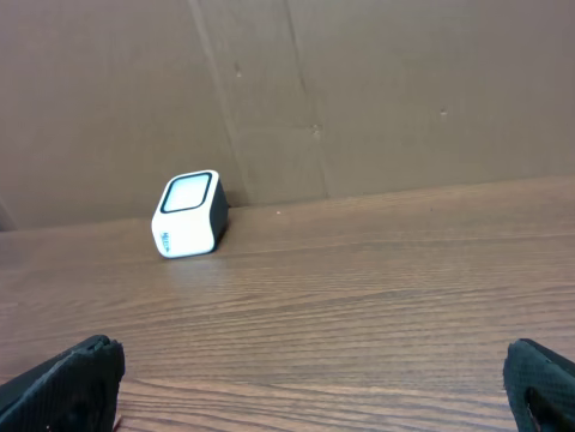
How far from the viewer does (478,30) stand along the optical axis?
1.592 ft

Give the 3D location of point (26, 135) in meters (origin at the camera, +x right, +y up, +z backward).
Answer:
(-0.506, 0.158, -0.799)

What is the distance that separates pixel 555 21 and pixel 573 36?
0.101 ft

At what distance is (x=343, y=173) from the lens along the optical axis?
2.087 ft

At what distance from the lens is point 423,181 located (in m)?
0.602

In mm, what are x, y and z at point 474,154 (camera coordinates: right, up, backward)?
(282, 93, -559)

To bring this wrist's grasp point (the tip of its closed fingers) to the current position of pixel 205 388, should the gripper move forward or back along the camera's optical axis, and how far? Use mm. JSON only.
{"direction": "forward", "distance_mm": 252}

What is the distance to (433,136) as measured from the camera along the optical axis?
56.5 centimetres

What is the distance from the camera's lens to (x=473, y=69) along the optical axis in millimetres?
507

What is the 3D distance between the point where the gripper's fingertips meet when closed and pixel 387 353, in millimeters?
260

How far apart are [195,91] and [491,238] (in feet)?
1.626

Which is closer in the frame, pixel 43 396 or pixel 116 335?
pixel 43 396

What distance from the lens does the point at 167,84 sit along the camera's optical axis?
0.655 meters

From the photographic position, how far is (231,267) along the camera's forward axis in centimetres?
53.1

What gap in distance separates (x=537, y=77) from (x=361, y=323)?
0.408 metres

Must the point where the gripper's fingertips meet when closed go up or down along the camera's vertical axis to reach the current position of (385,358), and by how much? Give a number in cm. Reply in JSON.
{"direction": "down", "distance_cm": 8.6}

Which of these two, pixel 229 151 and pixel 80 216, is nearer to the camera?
pixel 229 151

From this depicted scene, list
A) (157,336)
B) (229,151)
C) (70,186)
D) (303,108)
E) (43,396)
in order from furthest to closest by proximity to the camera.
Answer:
(70,186)
(229,151)
(303,108)
(157,336)
(43,396)

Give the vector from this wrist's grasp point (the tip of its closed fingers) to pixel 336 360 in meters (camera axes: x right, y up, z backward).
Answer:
(0.035, -0.091, -0.241)

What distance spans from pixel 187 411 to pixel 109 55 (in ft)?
1.897

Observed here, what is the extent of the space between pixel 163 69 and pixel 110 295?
0.360 m

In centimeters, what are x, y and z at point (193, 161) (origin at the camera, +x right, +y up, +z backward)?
(-16.5, 9.7, -71.0)

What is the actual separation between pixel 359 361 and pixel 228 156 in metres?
0.453

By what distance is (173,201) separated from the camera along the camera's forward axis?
600 mm

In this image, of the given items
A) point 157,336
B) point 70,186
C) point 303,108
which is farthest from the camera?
point 70,186

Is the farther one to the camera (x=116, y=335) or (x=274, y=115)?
(x=274, y=115)

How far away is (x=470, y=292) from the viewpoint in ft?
1.210
